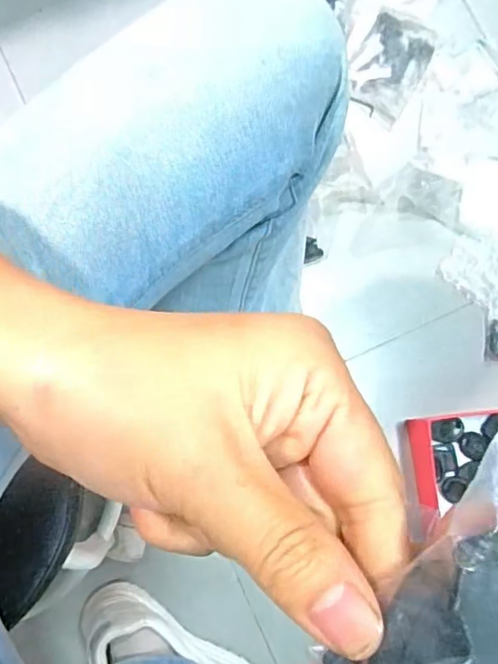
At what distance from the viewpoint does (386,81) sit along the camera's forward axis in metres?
0.75

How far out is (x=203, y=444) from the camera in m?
0.12

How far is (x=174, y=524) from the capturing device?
14.4 centimetres

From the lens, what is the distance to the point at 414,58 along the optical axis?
755 millimetres

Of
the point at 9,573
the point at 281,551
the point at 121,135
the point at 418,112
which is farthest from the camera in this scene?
the point at 418,112

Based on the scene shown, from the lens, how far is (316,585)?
0.12 m

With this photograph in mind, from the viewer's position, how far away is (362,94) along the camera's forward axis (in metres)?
0.75

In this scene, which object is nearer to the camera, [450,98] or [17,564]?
[17,564]

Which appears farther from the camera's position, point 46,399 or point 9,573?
point 9,573

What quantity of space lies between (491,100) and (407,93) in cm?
10.7

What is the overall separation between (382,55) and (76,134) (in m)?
0.59

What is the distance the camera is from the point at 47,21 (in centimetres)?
71.8

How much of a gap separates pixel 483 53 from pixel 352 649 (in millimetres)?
834

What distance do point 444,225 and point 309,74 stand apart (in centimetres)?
48.1

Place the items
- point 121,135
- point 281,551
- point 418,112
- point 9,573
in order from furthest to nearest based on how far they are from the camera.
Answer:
point 418,112, point 9,573, point 121,135, point 281,551

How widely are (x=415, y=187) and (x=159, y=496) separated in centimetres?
65.8

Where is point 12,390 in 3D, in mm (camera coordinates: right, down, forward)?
(-55, 14, 122)

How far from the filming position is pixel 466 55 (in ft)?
2.52

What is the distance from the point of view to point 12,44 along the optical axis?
0.72 meters

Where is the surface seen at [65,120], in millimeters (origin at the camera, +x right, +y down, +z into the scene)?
(-100, -114, 294)

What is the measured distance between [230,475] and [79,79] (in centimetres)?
26.1

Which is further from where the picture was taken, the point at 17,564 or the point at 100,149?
the point at 17,564

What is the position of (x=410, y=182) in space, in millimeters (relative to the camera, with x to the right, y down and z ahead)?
(190, -179, 696)
